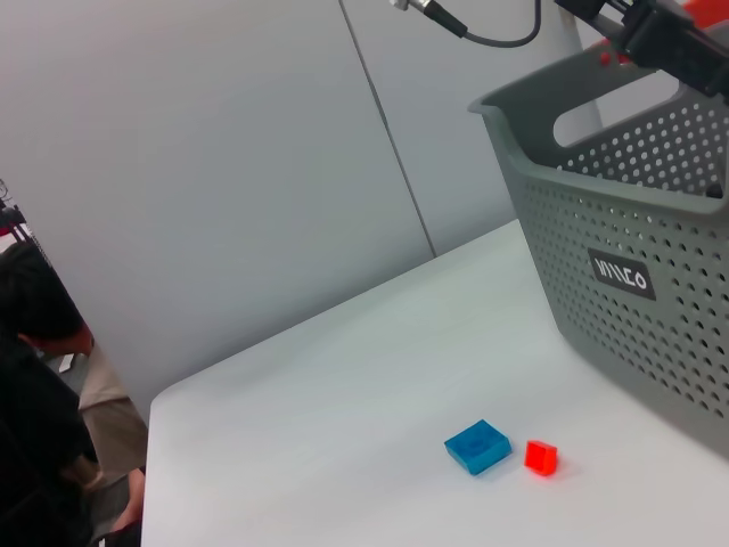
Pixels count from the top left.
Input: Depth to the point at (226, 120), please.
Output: about 75.0 centimeters
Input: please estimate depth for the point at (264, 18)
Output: about 73.6 centimeters
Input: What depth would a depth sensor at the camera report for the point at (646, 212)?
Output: about 32.7 centimeters
